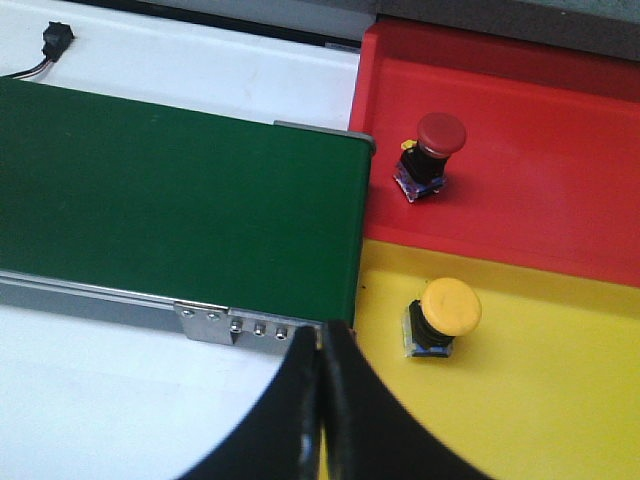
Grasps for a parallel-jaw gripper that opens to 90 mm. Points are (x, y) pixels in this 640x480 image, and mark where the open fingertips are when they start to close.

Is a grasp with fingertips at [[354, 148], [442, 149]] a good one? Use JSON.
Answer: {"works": false, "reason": "finger_hits_object"}

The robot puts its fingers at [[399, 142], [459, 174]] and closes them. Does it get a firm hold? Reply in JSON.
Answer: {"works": true}

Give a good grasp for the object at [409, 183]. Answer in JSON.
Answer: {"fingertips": [[397, 140], [467, 167]]}

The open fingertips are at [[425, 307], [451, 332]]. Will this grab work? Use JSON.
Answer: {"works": false, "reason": "too_narrow"}

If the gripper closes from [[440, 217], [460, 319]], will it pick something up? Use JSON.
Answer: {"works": false, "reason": "finger_hits_object"}

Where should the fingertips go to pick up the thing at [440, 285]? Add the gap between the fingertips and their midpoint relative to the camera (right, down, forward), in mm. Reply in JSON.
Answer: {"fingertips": [[404, 290], [474, 351]], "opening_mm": 60, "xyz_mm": [83, 62, 338]}

